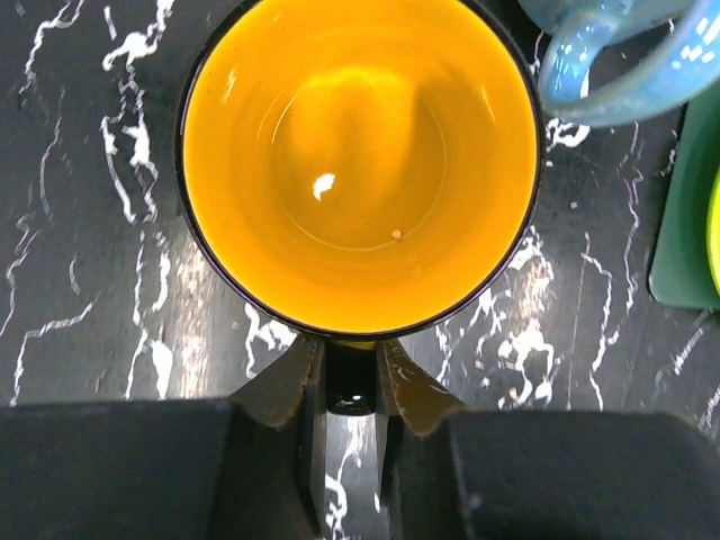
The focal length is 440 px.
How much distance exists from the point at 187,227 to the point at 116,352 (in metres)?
0.068

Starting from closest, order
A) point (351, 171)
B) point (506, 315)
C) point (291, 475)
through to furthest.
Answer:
point (291, 475)
point (351, 171)
point (506, 315)

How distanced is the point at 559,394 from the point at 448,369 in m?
0.065

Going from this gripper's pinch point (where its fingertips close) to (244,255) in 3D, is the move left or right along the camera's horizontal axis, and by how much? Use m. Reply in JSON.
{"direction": "left", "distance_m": 0.028}

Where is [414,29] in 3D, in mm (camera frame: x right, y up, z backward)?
(13, 58, -104)

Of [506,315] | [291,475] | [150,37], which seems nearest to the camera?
[291,475]

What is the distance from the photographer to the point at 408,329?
0.111 meters

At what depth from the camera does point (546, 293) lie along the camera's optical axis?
0.221 meters

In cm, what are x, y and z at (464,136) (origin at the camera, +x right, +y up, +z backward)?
(2.8, 3.7, -11.8)

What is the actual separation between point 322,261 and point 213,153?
4.3 cm

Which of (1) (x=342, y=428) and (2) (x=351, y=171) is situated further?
(1) (x=342, y=428)

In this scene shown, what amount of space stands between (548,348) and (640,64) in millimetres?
148

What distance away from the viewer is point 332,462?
0.745 ft

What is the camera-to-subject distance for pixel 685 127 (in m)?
0.210

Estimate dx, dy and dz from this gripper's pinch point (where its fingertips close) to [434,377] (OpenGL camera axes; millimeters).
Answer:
(38, -32, -70)

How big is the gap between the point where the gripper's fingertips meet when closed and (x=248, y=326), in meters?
0.078

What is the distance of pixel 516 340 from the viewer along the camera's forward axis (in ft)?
0.737

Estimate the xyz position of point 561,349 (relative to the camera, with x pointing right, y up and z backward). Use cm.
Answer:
(10.5, -3.9, -22.9)

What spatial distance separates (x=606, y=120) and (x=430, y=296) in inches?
3.30

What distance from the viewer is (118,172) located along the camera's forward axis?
0.187 m

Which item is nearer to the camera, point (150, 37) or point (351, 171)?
point (351, 171)

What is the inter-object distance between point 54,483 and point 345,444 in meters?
0.209

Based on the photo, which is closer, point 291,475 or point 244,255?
point 291,475

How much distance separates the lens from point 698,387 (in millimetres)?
244

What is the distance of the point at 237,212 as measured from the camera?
11.4cm

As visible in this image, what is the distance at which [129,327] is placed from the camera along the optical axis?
0.658 ft

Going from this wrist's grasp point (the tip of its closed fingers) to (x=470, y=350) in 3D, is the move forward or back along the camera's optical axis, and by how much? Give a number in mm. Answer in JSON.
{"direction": "forward", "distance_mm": 74}
